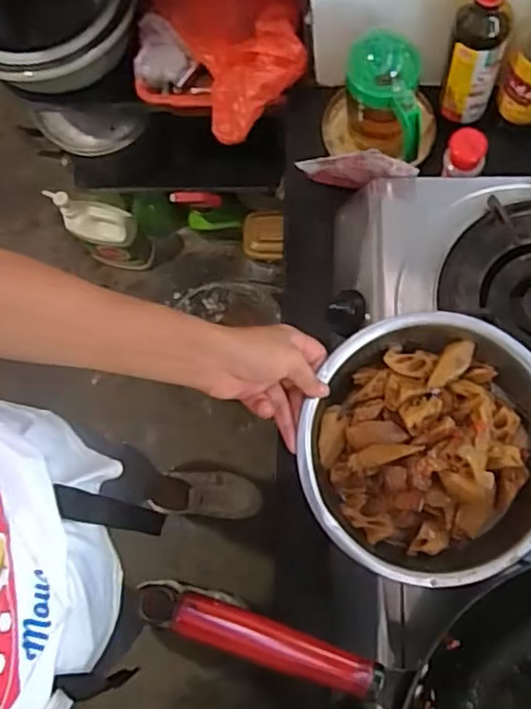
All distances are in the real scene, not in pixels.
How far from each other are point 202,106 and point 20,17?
1.017 feet

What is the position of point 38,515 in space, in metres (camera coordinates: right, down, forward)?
(-0.145, 0.109, 0.443)

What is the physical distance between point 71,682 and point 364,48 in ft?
2.12

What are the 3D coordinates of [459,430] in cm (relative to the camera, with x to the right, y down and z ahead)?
(17.4, 6.8, 52.9)

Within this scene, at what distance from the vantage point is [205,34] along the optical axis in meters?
0.84

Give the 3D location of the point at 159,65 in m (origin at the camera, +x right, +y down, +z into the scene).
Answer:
(-0.127, -0.375, 0.872)

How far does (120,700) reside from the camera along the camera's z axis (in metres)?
1.25

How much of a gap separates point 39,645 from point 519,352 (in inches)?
16.87

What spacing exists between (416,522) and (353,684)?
16.0 centimetres

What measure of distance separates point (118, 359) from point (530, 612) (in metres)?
0.41

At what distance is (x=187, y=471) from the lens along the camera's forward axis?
4.428 ft

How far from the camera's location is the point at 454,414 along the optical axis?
54.8cm

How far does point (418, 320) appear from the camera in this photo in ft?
1.85

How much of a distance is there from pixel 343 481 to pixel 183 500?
75.7 centimetres

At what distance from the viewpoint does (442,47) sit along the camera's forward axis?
2.448 ft

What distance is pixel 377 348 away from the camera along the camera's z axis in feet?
1.91

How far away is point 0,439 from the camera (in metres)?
0.46

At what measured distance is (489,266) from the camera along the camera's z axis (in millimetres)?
650

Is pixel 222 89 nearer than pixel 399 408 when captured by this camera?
No
